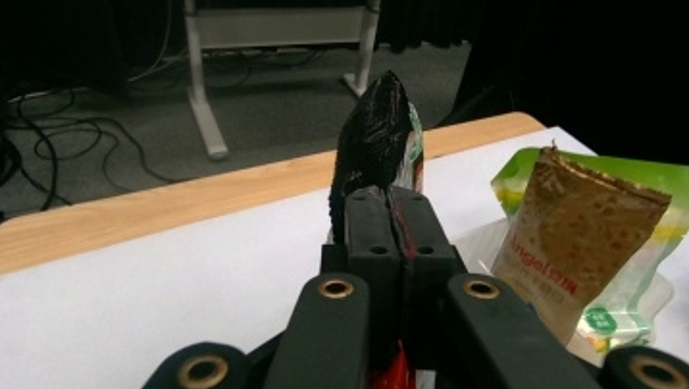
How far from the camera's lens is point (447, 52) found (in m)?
2.54

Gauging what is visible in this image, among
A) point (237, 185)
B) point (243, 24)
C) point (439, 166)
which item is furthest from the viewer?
point (243, 24)

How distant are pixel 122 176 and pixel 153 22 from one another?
0.76 metres

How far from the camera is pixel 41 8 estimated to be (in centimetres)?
143.0

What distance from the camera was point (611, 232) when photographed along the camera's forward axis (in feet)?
0.92

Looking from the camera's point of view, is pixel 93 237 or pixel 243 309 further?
pixel 93 237

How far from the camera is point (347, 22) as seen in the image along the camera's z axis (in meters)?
1.76

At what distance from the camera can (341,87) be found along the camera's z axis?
204.1cm

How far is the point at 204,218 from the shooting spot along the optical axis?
47.5 cm

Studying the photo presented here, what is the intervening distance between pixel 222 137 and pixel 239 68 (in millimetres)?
631

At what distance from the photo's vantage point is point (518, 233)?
1.109ft

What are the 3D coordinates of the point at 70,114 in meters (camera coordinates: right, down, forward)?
(-1.068, -0.311, 1.614)

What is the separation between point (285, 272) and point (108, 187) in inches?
46.47

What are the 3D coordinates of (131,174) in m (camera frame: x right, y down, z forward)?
(-0.723, -0.069, 1.413)

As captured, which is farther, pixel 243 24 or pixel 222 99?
pixel 222 99

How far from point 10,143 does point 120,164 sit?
0.38m

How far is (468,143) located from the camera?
65.3cm

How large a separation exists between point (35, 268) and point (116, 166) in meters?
1.18

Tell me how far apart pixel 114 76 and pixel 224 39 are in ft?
1.38

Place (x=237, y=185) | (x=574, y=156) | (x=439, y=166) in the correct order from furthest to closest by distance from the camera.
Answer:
(x=439, y=166), (x=237, y=185), (x=574, y=156)

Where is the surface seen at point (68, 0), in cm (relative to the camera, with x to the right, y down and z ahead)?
(-89.3, -62.6, 134.3)

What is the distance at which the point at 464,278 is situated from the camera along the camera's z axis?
0.244 ft
